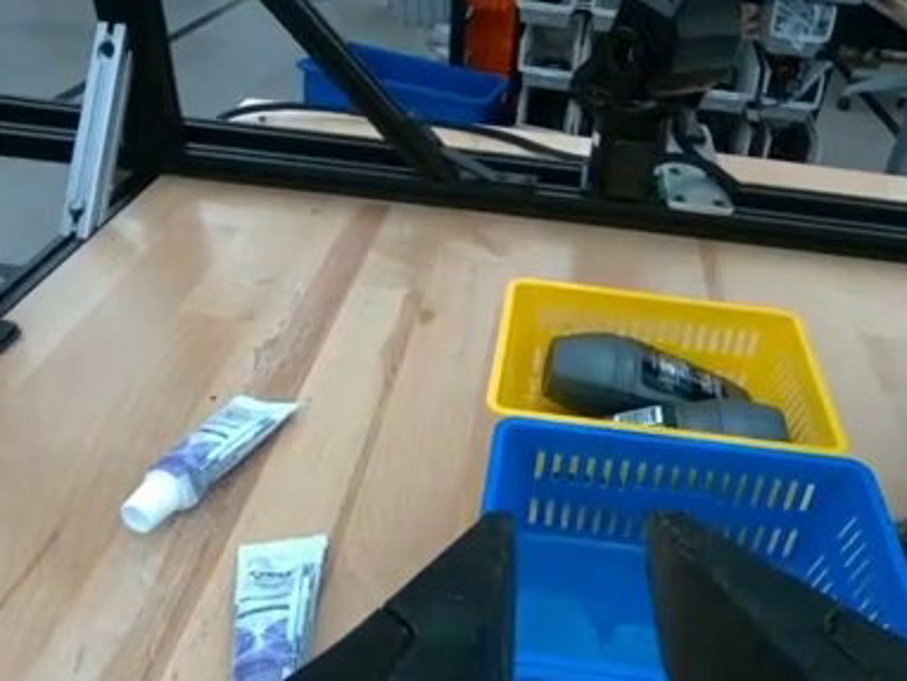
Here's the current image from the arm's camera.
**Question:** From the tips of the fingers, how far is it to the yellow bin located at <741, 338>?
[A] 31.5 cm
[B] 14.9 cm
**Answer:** A

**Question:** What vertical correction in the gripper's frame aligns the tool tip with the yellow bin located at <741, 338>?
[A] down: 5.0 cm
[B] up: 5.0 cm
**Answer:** A

